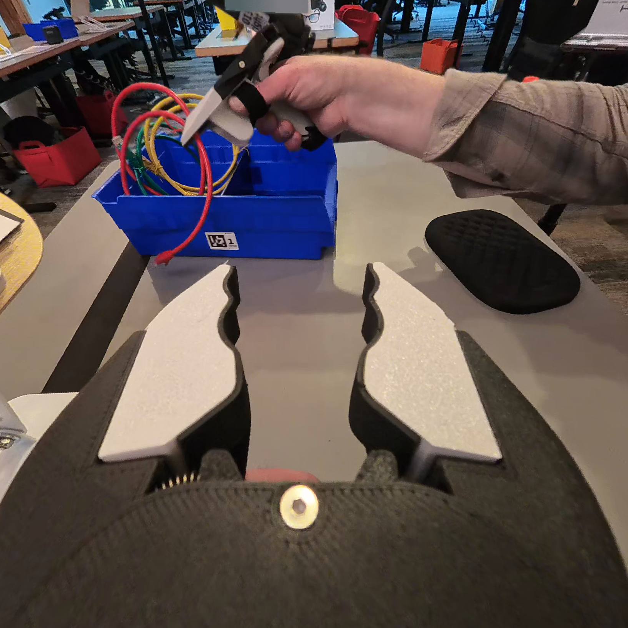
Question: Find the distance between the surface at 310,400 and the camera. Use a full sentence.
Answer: The surface at 310,400 has a depth from the camera of 29.9 cm.

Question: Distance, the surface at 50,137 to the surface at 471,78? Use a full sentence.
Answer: The distance from the surface at 50,137 to the surface at 471,78 is 279.6 cm.

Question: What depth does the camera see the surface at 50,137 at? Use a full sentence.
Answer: The depth of the surface at 50,137 is 199.0 cm.

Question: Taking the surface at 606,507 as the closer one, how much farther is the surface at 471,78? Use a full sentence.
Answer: Taking the surface at 606,507 as the reference, the surface at 471,78 is farther away by 5.2 cm.

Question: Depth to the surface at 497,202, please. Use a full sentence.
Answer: The estimated depth of the surface at 497,202 from the camera is 50.6 cm.

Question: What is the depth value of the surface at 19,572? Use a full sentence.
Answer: In camera coordinates, the surface at 19,572 has a depth of 4.7 cm.

